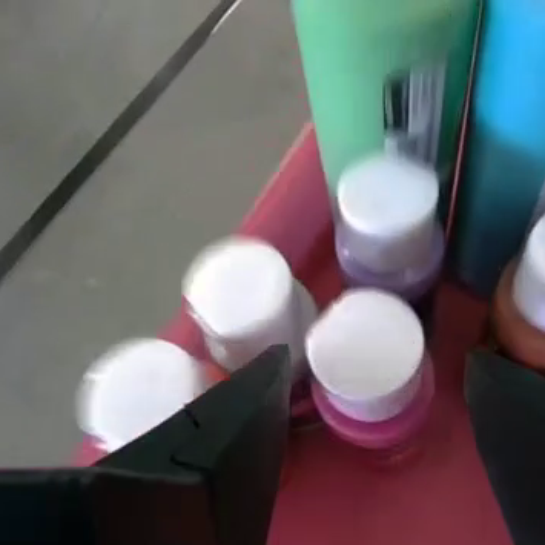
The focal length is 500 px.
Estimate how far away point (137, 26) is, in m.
1.794
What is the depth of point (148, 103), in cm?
159.2
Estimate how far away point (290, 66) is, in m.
1.590
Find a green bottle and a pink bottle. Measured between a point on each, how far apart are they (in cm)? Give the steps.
Green bottle: pixel (384, 46), depth ~ 11.9 cm
Pink bottle: pixel (364, 344), depth ~ 11.3 cm
Difference across the image ~ 7.1 cm
Depth difference = 11.9 - 11.3 = 0.6 cm
Straight-line distance = sqrt(difference across the image**2 + depth difference**2) = sqrt(7.1**2 + 0.6**2) = 7.1 cm
